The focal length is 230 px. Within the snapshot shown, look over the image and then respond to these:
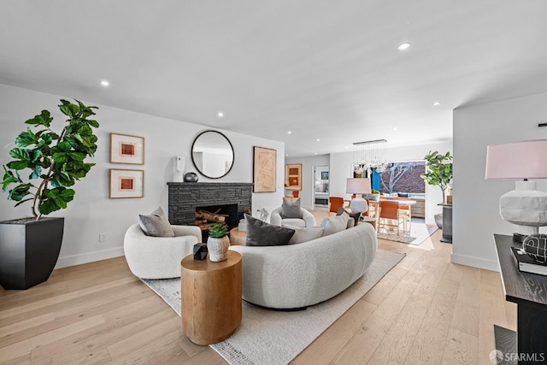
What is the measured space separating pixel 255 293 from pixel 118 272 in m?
2.13

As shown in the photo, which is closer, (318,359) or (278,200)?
(318,359)

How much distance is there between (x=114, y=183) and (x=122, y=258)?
3.90 ft

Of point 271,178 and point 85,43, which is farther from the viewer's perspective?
point 271,178

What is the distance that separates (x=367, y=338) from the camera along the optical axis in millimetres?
1755

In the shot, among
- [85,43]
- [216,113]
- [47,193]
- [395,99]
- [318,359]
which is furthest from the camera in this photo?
[216,113]

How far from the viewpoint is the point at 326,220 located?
2613mm

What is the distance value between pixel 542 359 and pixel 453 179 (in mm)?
2974

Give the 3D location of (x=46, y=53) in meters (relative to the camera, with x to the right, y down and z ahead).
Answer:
(-2.10, -1.19, 2.10)

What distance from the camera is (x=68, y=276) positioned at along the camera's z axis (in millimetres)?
2881

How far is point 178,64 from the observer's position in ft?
7.52

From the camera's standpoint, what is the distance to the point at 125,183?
370 cm

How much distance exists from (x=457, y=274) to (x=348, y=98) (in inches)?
109

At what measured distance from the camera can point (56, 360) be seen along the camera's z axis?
153cm

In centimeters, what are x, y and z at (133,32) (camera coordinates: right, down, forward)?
(-110, -119, 179)

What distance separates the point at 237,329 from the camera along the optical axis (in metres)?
1.82

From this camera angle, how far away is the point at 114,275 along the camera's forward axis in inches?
114

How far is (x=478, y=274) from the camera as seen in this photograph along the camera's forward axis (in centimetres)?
301

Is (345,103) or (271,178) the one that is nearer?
(345,103)

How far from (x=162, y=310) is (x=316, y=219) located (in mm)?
5966

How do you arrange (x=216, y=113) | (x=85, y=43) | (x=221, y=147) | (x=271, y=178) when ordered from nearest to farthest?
(x=85, y=43), (x=216, y=113), (x=221, y=147), (x=271, y=178)

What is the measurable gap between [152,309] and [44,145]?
2.21 m

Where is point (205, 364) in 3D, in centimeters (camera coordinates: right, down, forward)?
(-45, 120, 150)
